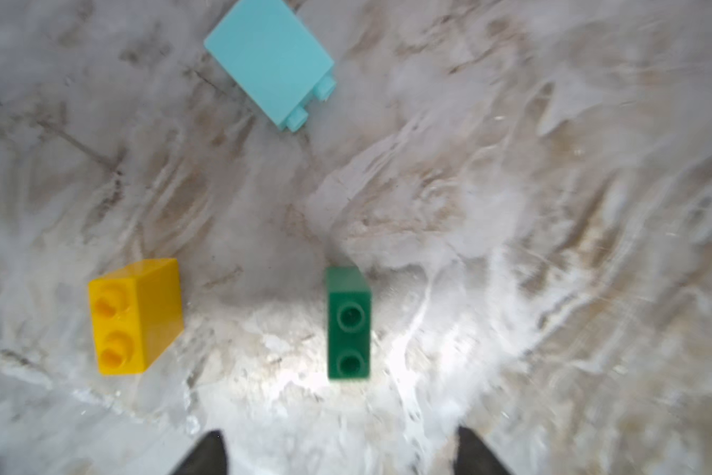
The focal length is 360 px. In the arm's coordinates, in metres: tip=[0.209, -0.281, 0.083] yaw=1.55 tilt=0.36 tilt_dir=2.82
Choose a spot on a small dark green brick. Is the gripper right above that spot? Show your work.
Small dark green brick: at (350, 325)
Going straight down, the gripper lands at: (331, 381)
Error right in the picture ~ 0.007 m
Error up in the picture ~ 0.020 m
Picture right, in the arm's axes = (cos(yaw), sin(yaw)) = (cos(1.55), sin(1.55)) = (0.021, 1.000)
Picture up, in the arm's axes = (-sin(yaw), cos(yaw)) = (-1.000, 0.021)
Move = error right * picture right + error up * picture up = 0.007 * (0.021, 1.000) + 0.020 * (-1.000, 0.021) = (-0.020, 0.007) m
Target = tip + move = (0.209, -0.281) + (-0.020, 0.007) = (0.189, -0.274) m
Length of the move = sqrt((-0.020)**2 + 0.007**2) = 0.021 m
Lined up (within 0.02 m)? 0.021 >= 0.02, so no
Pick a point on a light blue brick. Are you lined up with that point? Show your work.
Light blue brick: at (267, 51)
Going straight down, the gripper lands at: (331, 381)
Error right in the picture ~ -0.021 m
Error up in the picture ~ 0.115 m
Picture right, in the arm's axes = (cos(yaw), sin(yaw)) = (cos(1.55), sin(1.55)) = (0.021, 1.000)
Picture up, in the arm's axes = (-sin(yaw), cos(yaw)) = (-1.000, 0.021)
Move = error right * picture right + error up * picture up = -0.021 * (0.021, 1.000) + 0.115 * (-1.000, 0.021) = (-0.115, -0.019) m
Target = tip + move = (0.209, -0.281) + (-0.115, -0.019) = (0.094, -0.300) m
Length of the move = sqrt((-0.115)**2 + (-0.019)**2) = 0.117 m
Lined up (within 0.02 m)? 0.117 >= 0.02, so no
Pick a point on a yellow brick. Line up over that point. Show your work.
Yellow brick: at (135, 317)
Going straight down, the gripper lands at: (331, 381)
Error right in the picture ~ -0.068 m
Error up in the picture ~ 0.024 m
Picture right, in the arm's axes = (cos(yaw), sin(yaw)) = (cos(1.55), sin(1.55)) = (0.021, 1.000)
Picture up, in the arm's axes = (-sin(yaw), cos(yaw)) = (-1.000, 0.021)
Move = error right * picture right + error up * picture up = -0.068 * (0.021, 1.000) + 0.024 * (-1.000, 0.021) = (-0.025, -0.067) m
Target = tip + move = (0.209, -0.281) + (-0.025, -0.067) = (0.184, -0.348) m
Length of the move = sqrt((-0.025)**2 + (-0.067)**2) = 0.072 m
Lined up to begin with (within 0.02 m)? 0.072 >= 0.02, so no
